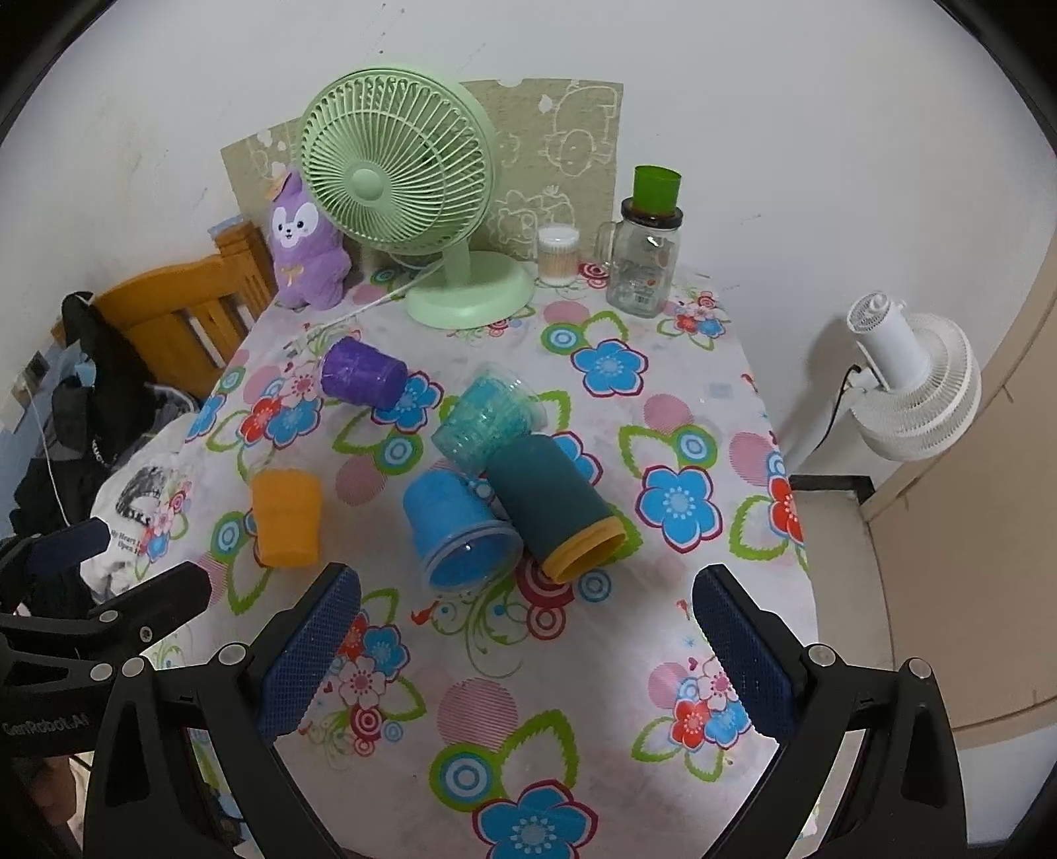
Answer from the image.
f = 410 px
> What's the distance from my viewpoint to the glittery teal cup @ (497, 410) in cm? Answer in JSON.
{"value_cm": 32.6}
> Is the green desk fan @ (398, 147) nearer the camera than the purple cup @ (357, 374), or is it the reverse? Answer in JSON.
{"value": "green desk fan"}
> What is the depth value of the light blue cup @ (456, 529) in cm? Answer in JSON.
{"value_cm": 25.5}
